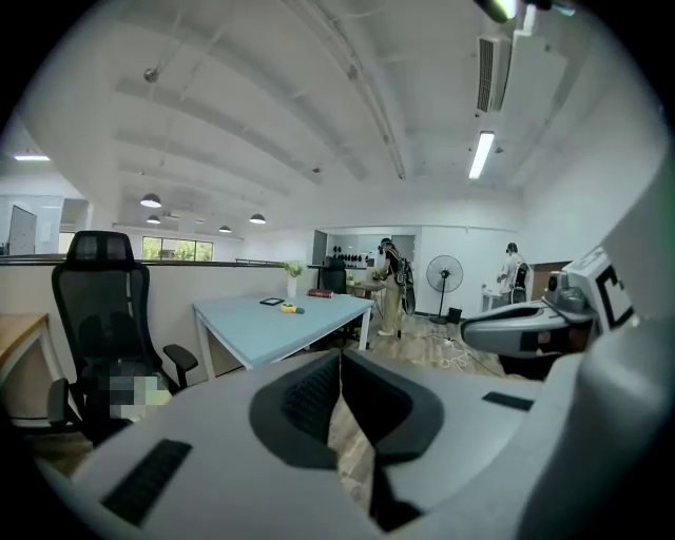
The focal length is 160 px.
* **the fan near (287, 307) depth (from camera):** 89 cm.
* **the spot at pixel (384, 272)/the spot at pixel (276, 207) closer to camera:** The spot at pixel (384, 272).
* **viewer distance to the spot at pixel (211, 184):** 381 cm.
* **distance from the fan near (287, 307) to the spot at pixel (454, 286):** 331 cm.
* **distance from camera to the spot at pixel (262, 182):** 420 cm.
* **the spot at pixel (197, 327) depth estimate:** 82 cm.
* **point-to-point distance the spot at pixel (211, 184)–the spot at pixel (262, 182):** 168 cm.
* **the spot at pixel (454, 286) vs the spot at pixel (236, 174) nearer camera:** The spot at pixel (454, 286).
